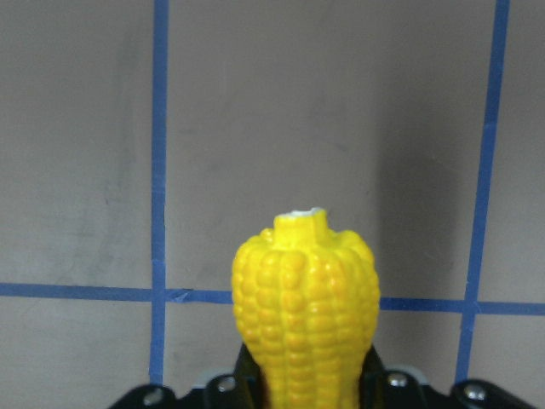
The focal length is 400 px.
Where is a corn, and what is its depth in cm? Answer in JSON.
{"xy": [305, 283], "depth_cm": 11.1}
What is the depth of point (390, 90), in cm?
27.8
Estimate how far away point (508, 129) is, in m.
0.284
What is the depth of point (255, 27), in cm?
27.0
